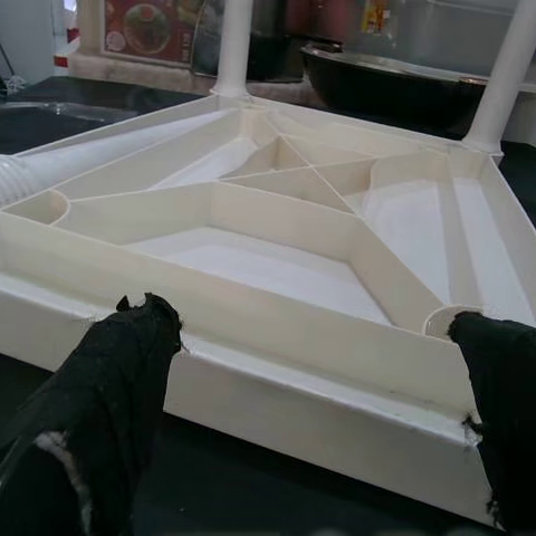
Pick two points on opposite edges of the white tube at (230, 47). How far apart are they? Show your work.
Actual span ~ 3.4 cm
Edge pixels: (220, 47), (248, 49)
Span in the image = sqrt((248 - 220)**2 + (49 - 47)**2) = 28 px
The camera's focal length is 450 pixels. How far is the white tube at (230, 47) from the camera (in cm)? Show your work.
Distance from the camera = focal length * actual span / span in the image = 450 * 3.4 / 28 = 54.6 cm
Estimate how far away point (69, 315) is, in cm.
14.1
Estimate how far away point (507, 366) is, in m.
0.08
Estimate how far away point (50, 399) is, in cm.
6.1
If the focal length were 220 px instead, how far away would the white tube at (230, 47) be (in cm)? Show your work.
Distance from the camera = focal length * actual span / span in the image = 220 * 3.4 / 28 = 26.7 cm
